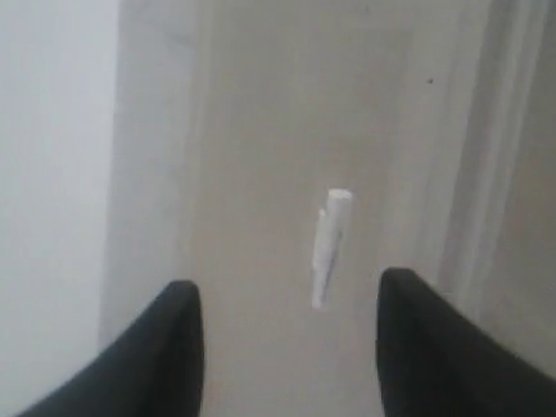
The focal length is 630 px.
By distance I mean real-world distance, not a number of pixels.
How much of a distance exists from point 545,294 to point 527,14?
7.8cm

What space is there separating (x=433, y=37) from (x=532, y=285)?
7.6 centimetres

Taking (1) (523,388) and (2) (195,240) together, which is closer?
(1) (523,388)

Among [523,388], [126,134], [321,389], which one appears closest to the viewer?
[523,388]

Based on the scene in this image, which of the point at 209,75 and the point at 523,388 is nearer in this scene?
the point at 523,388

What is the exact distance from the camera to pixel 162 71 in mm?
149

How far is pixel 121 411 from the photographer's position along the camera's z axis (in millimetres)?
82

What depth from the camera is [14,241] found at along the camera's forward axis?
0.16 m

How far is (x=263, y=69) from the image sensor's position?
154 millimetres

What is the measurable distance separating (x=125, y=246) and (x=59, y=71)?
0.150ft

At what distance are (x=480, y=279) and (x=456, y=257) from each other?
0.033 ft

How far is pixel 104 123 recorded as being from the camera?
15.1 cm

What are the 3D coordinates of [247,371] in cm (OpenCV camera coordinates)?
(-0.8, 4.5, 17.5)

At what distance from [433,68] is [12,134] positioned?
105 mm

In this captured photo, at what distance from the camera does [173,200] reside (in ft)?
0.52

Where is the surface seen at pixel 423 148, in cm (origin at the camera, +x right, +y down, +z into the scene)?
(3.8, -1.6, 16.6)

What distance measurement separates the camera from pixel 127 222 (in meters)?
0.16

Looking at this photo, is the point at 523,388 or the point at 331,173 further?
the point at 331,173

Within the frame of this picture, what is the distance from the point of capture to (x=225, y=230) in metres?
0.16

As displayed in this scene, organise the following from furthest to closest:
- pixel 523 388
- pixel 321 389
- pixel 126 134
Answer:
pixel 321 389, pixel 126 134, pixel 523 388

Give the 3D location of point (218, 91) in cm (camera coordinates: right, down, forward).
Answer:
(-1.4, -2.9, 15.4)

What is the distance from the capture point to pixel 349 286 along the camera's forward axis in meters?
0.17

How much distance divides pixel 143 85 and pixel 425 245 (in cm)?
8.6
